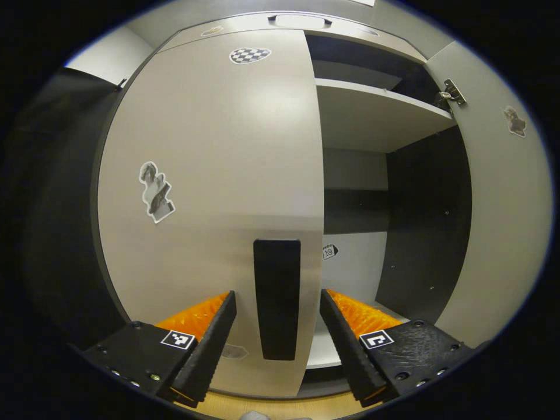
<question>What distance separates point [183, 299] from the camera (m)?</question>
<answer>I'd estimate 0.140m.</answer>
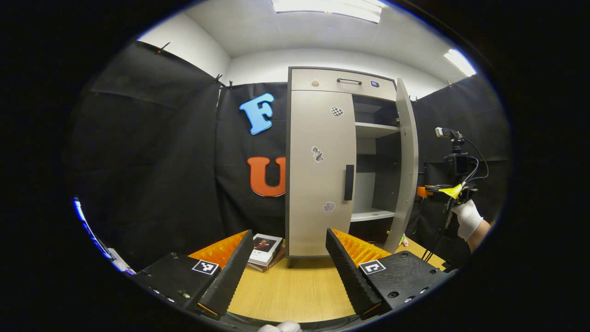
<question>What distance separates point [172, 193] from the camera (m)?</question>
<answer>I'd estimate 0.544m.</answer>
